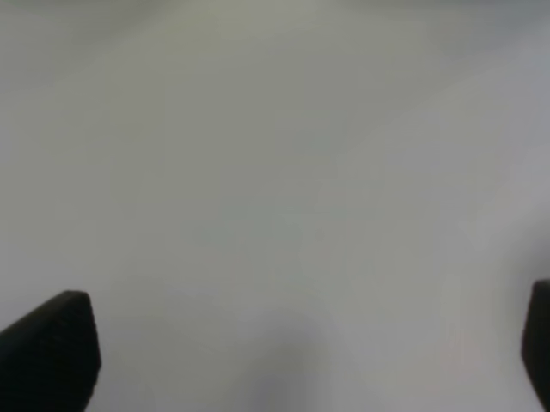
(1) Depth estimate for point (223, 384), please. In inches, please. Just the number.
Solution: 6.8
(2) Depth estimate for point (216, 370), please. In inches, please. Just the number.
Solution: 6.9
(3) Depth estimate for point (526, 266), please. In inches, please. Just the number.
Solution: 6.7
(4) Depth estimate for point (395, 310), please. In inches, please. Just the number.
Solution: 6.8
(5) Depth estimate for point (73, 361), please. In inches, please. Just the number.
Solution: 4.3
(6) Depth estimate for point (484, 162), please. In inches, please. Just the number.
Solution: 7.3
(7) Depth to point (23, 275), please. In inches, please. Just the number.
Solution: 8.0
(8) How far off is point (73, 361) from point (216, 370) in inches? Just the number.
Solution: 2.8
